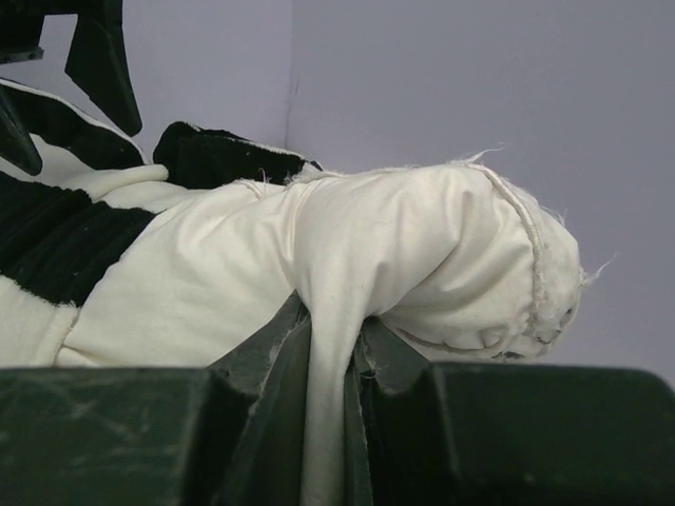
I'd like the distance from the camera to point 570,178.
15.6 in.
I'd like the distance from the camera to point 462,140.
19.3 in.
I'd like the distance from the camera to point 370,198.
4.8 in.
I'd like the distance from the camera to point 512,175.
17.7 in.
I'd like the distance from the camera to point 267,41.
27.1 in.
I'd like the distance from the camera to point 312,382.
3.7 in.
